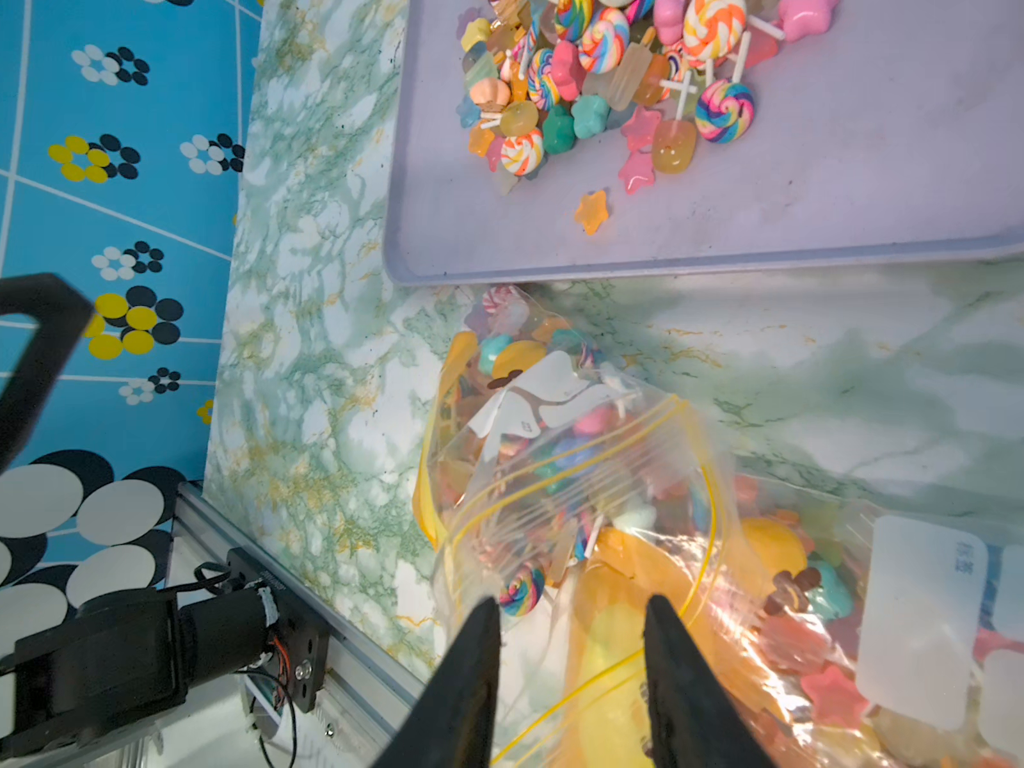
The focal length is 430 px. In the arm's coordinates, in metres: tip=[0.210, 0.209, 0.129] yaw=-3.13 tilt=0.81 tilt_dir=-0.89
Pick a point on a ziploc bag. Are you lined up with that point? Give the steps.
Ziploc bag: pixel (576, 510)
Going straight down, the gripper lands at: (685, 541)
Gap right in the picture: about -0.039 m
Gap up in the picture: about 0.010 m
Picture right, in the arm's axes = (cos(yaw), sin(yaw)) = (cos(-3.13), sin(-3.13)) = (-1.000, -0.012)
Picture up, in the arm's axes = (-sin(yaw), cos(yaw)) = (0.012, -1.000)
Move = gap right * picture right + gap up * picture up = -0.039 * (-1.000, -0.012) + 0.010 * (0.012, -1.000) = (0.039, -0.010) m
New position = tip + move = (0.210, 0.209) + (0.039, -0.010) = (0.249, 0.199) m
Length of the move = sqrt(0.039^2 + (-0.010)^2) = 0.040 m
Lined up (within 0.02 m)? 0.040 >= 0.02, so no
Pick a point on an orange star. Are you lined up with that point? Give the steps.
Orange star: pixel (593, 209)
Going straight down, the gripper lands at: (685, 541)
Gap right in the picture: about -0.051 m
Gap up in the picture: about 0.154 m
Picture right, in the arm's axes = (cos(yaw), sin(yaw)) = (cos(-3.13), sin(-3.13)) = (-1.000, -0.012)
Picture up, in the arm's axes = (-sin(yaw), cos(yaw)) = (0.012, -1.000)
Move = gap right * picture right + gap up * picture up = -0.051 * (-1.000, -0.012) + 0.154 * (0.012, -1.000) = (0.053, -0.153) m
New position = tip + move = (0.210, 0.209) + (0.053, -0.153) = (0.263, 0.056) m
Length of the move = sqrt(0.053^2 + (-0.153)^2) = 0.162 m
Lined up (within 0.02 m)? 0.162 >= 0.02, so no
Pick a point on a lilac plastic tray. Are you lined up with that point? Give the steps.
Lilac plastic tray: pixel (947, 134)
Going straight down, the gripper lands at: (685, 541)
Gap right in the picture: about 0.095 m
Gap up in the picture: about 0.143 m
Picture right, in the arm's axes = (cos(yaw), sin(yaw)) = (cos(-3.13), sin(-3.13)) = (-1.000, -0.012)
Picture up, in the arm's axes = (-sin(yaw), cos(yaw)) = (0.012, -1.000)
Move = gap right * picture right + gap up * picture up = 0.095 * (-1.000, -0.012) + 0.143 * (0.012, -1.000) = (-0.093, -0.144) m
New position = tip + move = (0.210, 0.209) + (-0.093, -0.144) = (0.117, 0.065) m
Length of the move = sqrt((-0.093)^2 + (-0.144)^2) = 0.171 m
Lined up (within 0.02 m)? 0.171 >= 0.02, so no
